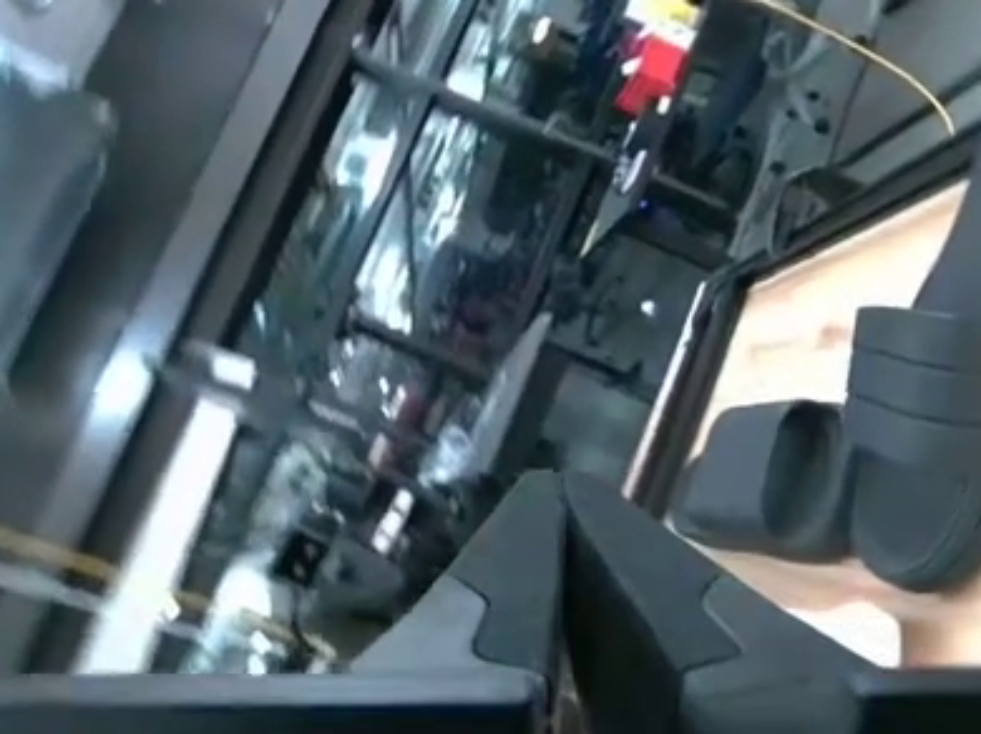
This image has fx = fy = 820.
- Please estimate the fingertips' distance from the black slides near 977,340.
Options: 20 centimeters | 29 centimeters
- 29 centimeters
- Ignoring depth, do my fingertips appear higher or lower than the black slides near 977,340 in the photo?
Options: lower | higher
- lower
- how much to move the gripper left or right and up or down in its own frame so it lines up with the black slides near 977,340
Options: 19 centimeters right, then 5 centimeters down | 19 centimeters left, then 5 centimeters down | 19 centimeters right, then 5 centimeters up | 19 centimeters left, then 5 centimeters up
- 19 centimeters right, then 5 centimeters down
